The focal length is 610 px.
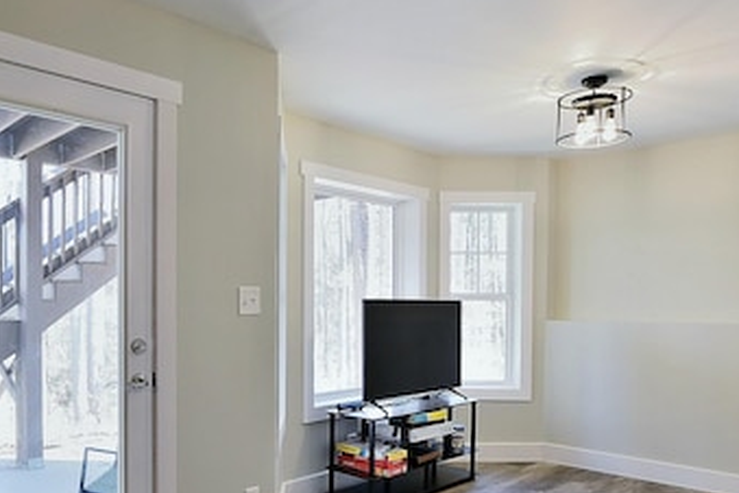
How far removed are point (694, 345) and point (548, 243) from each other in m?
1.24

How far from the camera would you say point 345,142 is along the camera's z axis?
4348mm

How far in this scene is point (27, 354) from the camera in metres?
1.98

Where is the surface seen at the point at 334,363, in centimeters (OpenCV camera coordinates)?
(-27, 84, 433)

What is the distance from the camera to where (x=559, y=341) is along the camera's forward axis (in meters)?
5.15

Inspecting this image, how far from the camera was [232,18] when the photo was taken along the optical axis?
2.61m

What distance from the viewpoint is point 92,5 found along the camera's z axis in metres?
2.27

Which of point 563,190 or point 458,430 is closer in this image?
point 458,430

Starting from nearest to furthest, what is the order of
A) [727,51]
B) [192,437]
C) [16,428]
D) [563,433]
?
[16,428] → [192,437] → [727,51] → [563,433]

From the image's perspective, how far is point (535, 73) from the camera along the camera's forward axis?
3.43m

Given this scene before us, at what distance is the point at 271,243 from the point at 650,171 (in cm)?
332

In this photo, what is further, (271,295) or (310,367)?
(310,367)

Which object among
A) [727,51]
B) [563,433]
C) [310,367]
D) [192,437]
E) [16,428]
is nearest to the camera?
[16,428]

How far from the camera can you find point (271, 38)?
2827mm

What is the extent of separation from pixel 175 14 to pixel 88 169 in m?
0.76

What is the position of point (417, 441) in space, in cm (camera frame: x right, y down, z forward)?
(29, 129, 402)

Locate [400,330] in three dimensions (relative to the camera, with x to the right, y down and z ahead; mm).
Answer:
(175, 569, 4125)

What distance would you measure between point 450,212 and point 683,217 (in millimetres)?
1589

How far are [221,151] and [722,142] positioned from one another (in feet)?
12.0

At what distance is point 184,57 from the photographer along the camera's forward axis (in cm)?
258

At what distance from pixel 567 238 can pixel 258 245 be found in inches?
128

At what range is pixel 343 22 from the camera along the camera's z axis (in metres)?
2.73

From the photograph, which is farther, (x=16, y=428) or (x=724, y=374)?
(x=724, y=374)
